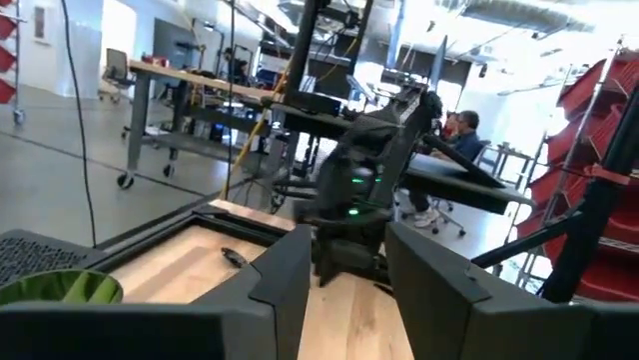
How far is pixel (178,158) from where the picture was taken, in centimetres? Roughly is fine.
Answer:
379 centimetres
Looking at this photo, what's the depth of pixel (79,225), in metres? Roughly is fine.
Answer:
1.94 metres
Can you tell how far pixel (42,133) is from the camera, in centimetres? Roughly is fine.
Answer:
334 centimetres
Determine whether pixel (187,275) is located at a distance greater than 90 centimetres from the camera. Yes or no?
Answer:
no
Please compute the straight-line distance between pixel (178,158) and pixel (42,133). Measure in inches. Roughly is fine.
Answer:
52 inches
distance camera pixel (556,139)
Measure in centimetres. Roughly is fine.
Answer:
238 centimetres
